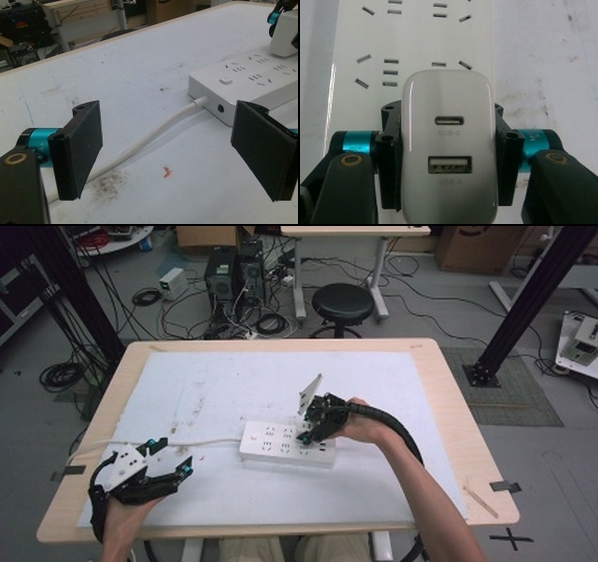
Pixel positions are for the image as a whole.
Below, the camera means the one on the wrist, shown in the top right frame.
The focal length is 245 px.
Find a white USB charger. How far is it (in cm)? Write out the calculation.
Pixel: (449, 152)
Opposite edges: (402, 151), (495, 151)
Span in pixels = 495 - 402 = 93 px
Real span ≈ 3.3 cm
Depth = focal length · real span / span in pixels = 245 · 3.3 / 93 = 8.7 cm
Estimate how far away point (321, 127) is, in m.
0.15
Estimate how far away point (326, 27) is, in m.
0.16
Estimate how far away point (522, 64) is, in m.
0.17
